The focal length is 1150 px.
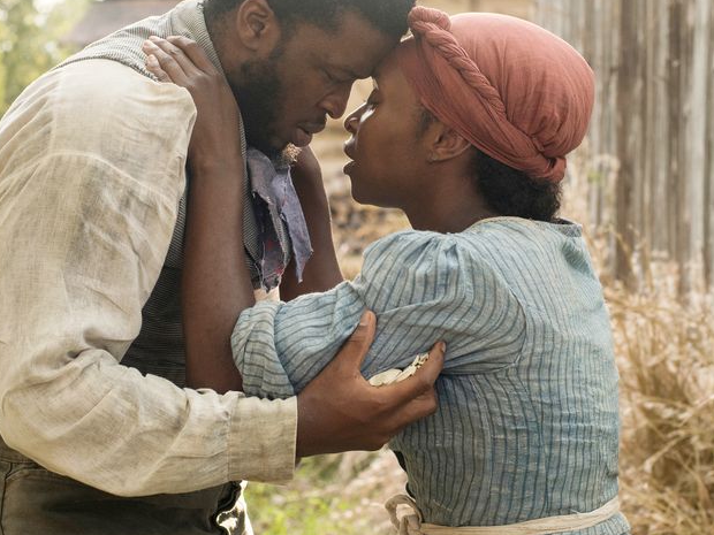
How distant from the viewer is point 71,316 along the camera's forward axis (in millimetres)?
1666

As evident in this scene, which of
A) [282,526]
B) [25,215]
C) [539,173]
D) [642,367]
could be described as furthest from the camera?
[282,526]

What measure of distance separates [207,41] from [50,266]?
0.62 metres

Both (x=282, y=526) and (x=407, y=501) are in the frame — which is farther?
(x=282, y=526)

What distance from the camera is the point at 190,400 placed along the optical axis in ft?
5.75

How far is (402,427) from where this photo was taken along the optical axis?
1829mm

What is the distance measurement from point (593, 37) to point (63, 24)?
2601 cm

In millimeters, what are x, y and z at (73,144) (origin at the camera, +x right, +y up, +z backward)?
(-427, 185, -1719)

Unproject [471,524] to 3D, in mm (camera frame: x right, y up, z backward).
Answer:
(200, -448, -2000)

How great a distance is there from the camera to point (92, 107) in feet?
5.75

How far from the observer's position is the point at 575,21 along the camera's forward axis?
21.5ft

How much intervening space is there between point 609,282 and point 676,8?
1330mm

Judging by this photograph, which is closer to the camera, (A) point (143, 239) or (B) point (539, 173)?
(A) point (143, 239)

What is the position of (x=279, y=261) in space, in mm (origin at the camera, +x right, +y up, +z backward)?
(-152, 11, -2242)

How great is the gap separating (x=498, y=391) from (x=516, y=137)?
0.46m

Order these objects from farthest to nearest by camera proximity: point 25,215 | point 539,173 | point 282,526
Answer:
point 282,526 > point 539,173 > point 25,215

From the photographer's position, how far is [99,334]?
1.69 metres

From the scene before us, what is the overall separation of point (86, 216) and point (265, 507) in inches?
144

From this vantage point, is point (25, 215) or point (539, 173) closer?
point (25, 215)

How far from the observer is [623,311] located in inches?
159

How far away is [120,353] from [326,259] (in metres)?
0.84

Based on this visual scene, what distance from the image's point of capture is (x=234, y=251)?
1.90 metres

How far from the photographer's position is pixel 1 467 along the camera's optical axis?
2024 millimetres
